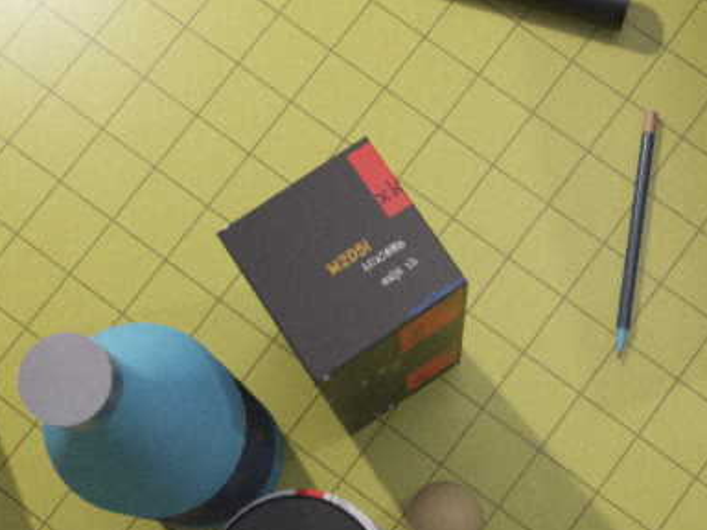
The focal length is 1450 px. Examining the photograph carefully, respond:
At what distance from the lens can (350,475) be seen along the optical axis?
2.464ft

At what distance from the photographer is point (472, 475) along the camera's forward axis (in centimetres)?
74.7

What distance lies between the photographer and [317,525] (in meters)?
0.60

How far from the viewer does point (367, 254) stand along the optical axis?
0.55m

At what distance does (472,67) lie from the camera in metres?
0.79

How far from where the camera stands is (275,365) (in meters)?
0.77

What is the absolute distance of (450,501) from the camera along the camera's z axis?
27.88 inches

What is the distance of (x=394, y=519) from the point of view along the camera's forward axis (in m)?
0.74
